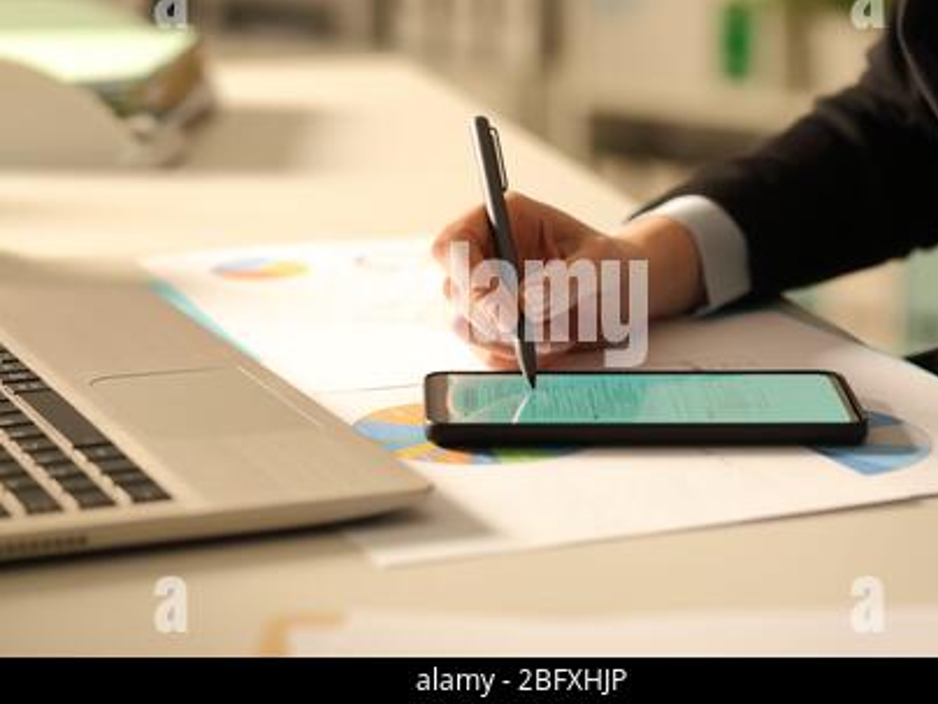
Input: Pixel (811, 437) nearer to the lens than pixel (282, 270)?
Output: Yes.
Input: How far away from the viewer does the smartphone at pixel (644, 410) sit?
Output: 99.2 centimetres.
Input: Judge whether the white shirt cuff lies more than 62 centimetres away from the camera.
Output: Yes.
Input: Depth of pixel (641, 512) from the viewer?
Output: 92.2 centimetres.
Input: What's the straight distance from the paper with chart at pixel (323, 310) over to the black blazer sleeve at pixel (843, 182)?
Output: 25.3 centimetres.
